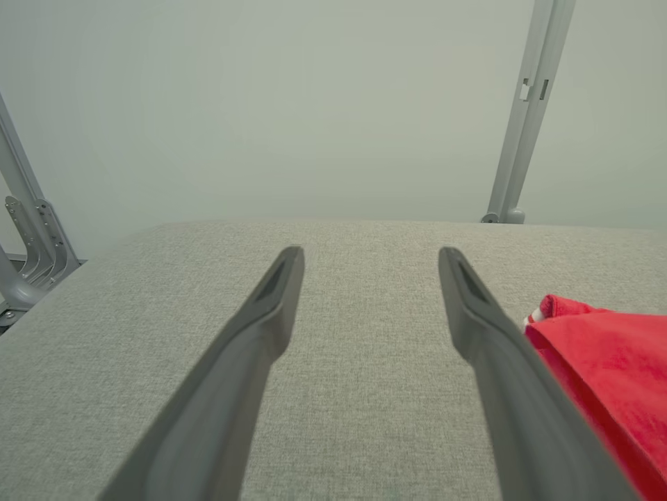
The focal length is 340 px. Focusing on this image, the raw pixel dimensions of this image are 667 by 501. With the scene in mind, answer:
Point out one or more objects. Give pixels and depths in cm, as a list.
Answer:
- garment [666,376]: 16.8 cm

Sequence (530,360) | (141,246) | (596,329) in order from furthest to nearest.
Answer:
(141,246) > (596,329) > (530,360)

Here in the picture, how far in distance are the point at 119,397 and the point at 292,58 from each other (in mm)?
562

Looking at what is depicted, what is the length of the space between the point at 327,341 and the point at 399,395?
0.064 meters

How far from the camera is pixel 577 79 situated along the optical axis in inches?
21.87

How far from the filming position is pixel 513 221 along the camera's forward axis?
713 millimetres

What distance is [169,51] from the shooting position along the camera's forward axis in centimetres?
59.6

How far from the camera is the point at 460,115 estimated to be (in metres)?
0.602

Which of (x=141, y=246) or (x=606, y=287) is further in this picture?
(x=141, y=246)

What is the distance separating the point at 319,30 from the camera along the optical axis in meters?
0.554

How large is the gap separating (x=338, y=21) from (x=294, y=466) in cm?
61.3

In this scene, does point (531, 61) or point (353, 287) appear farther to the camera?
point (531, 61)

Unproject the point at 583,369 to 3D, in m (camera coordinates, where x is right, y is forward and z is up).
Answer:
(0.137, 0.174, -0.066)

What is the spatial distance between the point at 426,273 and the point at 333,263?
88mm

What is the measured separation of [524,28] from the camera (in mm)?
517

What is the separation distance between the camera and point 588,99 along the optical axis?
569 mm

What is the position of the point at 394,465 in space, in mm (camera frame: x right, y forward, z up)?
(33, 178, -114)

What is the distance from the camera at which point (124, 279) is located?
0.336 metres
